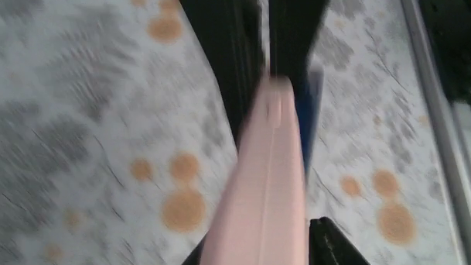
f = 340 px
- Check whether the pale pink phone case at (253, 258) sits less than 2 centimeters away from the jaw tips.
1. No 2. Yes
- 1
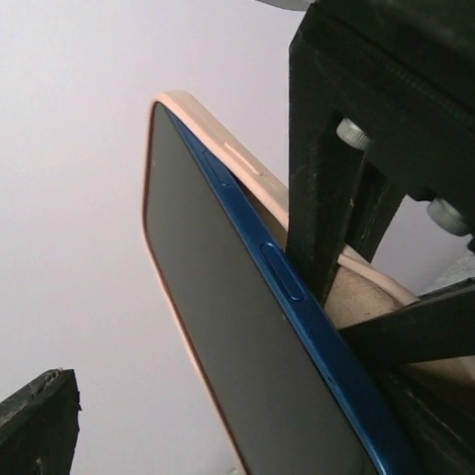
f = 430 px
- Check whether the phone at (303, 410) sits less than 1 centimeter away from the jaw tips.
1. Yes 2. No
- 2
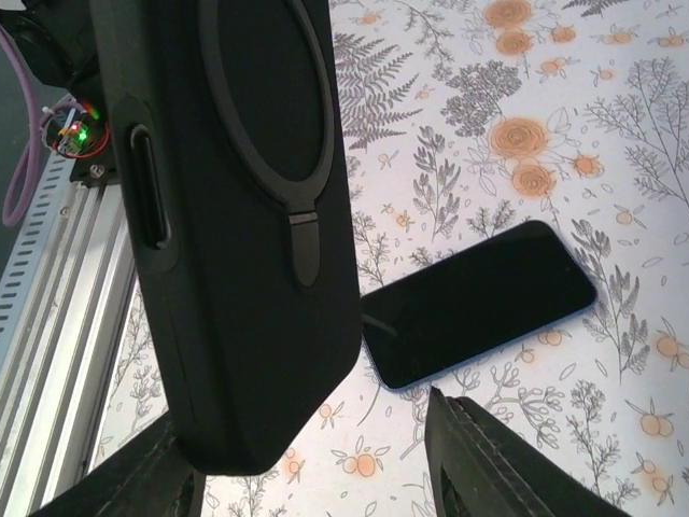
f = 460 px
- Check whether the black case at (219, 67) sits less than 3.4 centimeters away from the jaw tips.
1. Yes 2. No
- 2
